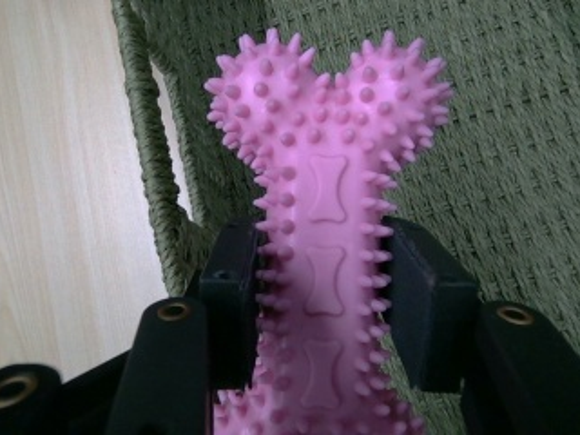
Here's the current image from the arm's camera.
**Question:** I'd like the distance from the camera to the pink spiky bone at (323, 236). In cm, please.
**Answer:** 7.7 cm.

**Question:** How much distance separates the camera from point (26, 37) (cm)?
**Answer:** 29.9 cm.

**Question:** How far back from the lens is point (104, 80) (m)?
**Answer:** 0.284 m.

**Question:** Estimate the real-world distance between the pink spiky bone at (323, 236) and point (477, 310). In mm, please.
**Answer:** 30 mm.

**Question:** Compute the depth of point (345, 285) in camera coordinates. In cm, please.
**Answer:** 7.6 cm.

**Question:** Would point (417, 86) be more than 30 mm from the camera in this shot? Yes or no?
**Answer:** Yes.

